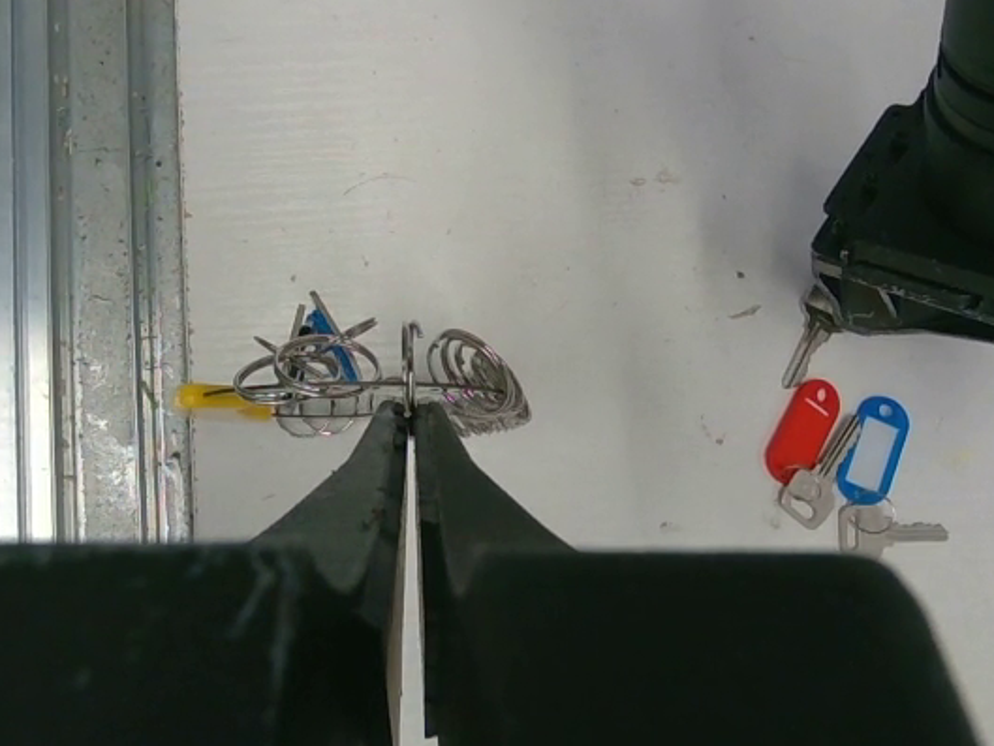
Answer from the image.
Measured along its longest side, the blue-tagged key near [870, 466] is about 2 in.
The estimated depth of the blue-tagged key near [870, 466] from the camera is 12 in.
